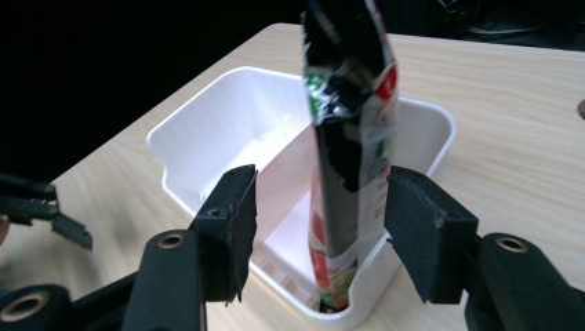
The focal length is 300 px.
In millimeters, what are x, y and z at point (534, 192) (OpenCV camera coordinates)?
(185, 21, 227)

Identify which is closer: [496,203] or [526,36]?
[496,203]

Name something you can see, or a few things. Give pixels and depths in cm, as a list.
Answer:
- bag (352, 138): 8.2 cm
- bin (207, 117): 32.1 cm

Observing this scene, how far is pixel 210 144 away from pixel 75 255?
7.96 inches

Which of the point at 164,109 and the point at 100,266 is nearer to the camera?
the point at 100,266

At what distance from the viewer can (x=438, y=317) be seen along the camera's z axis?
0.193m

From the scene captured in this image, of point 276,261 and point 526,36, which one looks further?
point 526,36

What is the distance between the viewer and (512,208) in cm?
22.4

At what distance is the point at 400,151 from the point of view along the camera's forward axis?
0.771 ft

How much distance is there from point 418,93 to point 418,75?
35 millimetres

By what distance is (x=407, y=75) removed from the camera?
1.214 feet

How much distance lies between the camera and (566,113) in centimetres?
26.5

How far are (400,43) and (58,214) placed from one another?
1.478ft

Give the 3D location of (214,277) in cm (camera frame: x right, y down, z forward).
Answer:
(-1.9, 2.8, 7.5)

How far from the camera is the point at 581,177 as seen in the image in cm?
22.5

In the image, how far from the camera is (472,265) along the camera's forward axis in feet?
0.219

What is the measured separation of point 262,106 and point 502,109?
0.244 meters

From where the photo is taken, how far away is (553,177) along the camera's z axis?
0.231 metres
